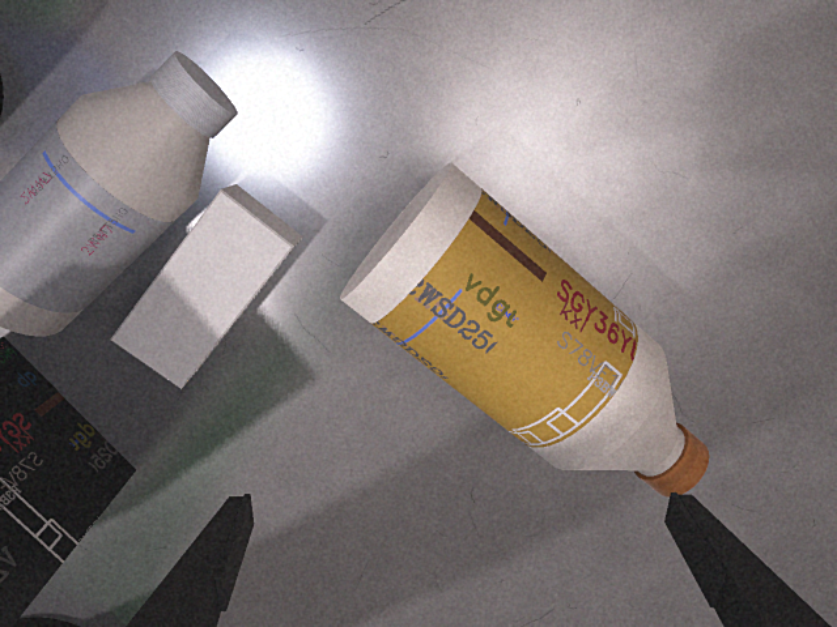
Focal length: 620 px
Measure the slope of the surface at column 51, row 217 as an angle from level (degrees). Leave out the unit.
2

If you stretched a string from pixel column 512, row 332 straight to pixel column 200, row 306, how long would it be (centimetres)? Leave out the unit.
13.2

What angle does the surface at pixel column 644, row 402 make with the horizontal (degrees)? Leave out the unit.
25

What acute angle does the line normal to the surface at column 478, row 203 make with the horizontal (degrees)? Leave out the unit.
29

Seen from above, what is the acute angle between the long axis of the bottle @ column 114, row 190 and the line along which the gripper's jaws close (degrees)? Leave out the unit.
42

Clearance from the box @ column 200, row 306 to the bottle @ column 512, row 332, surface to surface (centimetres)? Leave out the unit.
2.7

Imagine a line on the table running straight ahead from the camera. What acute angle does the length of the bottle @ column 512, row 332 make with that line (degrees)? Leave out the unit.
47

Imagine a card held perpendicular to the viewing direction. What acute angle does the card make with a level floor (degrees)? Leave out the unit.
17

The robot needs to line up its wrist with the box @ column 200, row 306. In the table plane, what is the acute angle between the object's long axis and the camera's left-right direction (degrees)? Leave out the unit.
50

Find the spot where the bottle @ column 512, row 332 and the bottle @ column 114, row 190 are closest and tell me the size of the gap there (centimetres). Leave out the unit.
6.8

